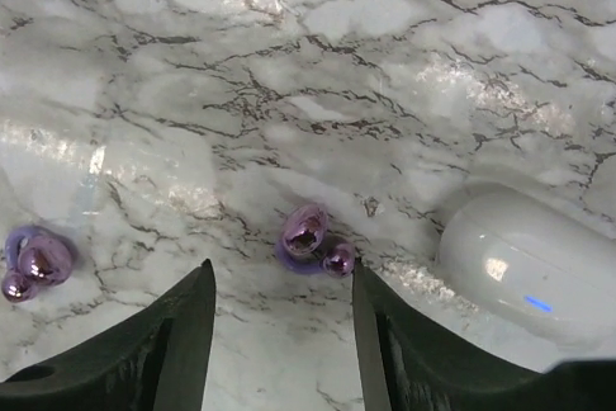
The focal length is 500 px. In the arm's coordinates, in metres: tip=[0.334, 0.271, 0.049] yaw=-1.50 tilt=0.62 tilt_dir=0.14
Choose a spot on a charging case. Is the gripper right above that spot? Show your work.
Charging case: pixel (517, 258)
Spot straight below the gripper: (288, 253)
Error right in the picture ~ 0.072 m
Error up in the picture ~ 0.004 m
Picture right, in the arm's axes = (cos(yaw), sin(yaw)) = (cos(-1.50), sin(-1.50)) = (0.071, -0.997)
Picture up, in the arm's axes = (-sin(yaw), cos(yaw)) = (0.997, 0.071)
Move = error right * picture right + error up * picture up = 0.072 * (0.071, -0.997) + 0.004 * (0.997, 0.071) = (0.009, -0.071) m
New position = tip + move = (0.334, 0.271) + (0.009, -0.071) = (0.343, 0.200) m
Length of the move = sqrt(0.009**2 + (-0.071)**2) = 0.072 m
Lined up (within 0.02 m)? 0.072 >= 0.02, so no
